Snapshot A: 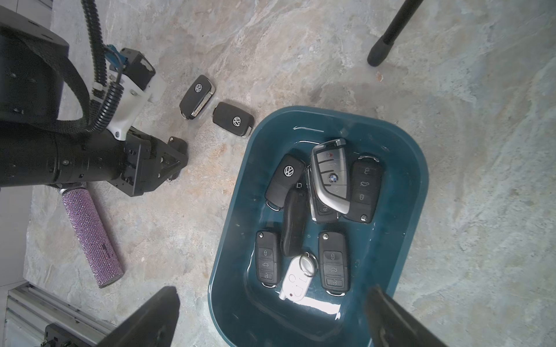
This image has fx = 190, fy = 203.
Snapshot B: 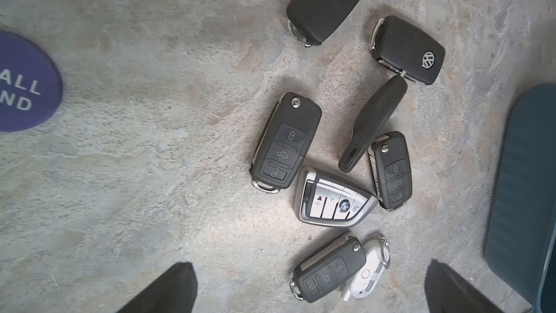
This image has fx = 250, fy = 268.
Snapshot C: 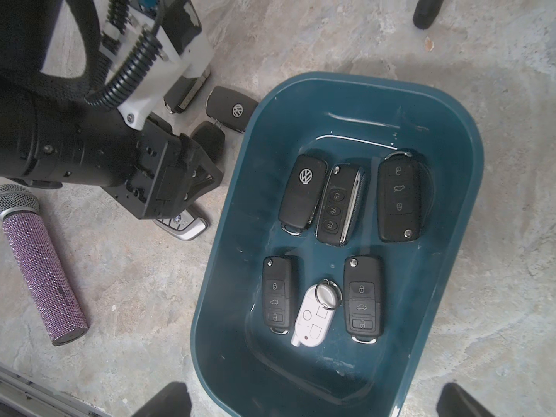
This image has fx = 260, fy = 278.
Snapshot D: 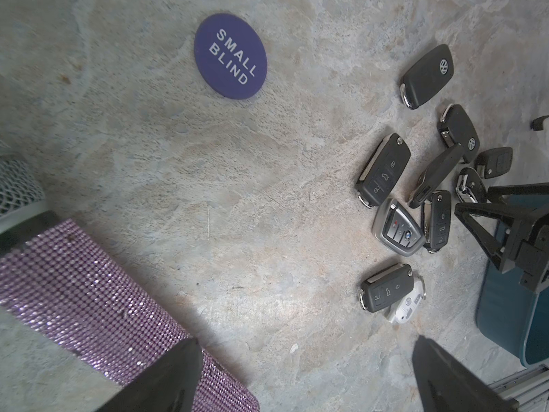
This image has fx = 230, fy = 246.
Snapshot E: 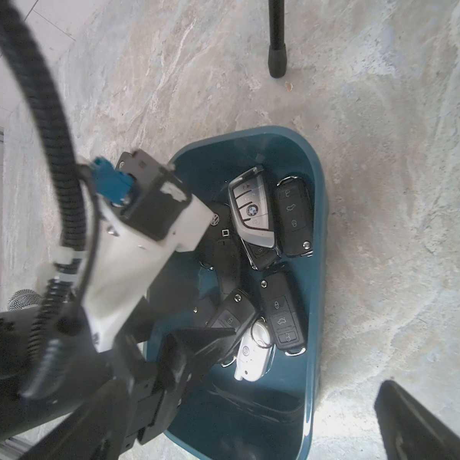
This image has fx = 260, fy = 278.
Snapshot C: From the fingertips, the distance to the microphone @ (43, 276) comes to 449 mm.
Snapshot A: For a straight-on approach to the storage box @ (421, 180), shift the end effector 120 mm to the right and 21 mm up.
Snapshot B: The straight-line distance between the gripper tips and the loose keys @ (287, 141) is 87 mm.
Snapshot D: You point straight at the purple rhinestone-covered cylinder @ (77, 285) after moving 109 mm to the left and 11 mm up.
